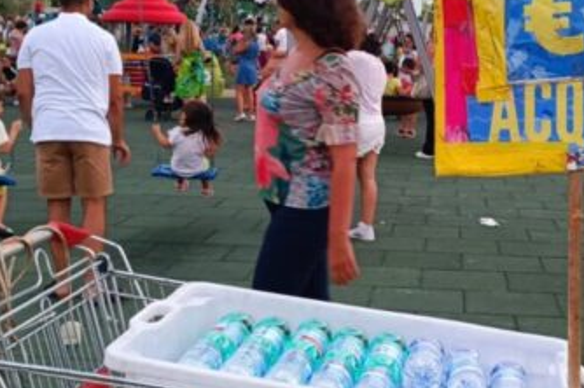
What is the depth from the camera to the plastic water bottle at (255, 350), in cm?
217.6
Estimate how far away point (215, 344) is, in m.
2.217
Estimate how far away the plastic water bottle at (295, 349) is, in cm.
217.4
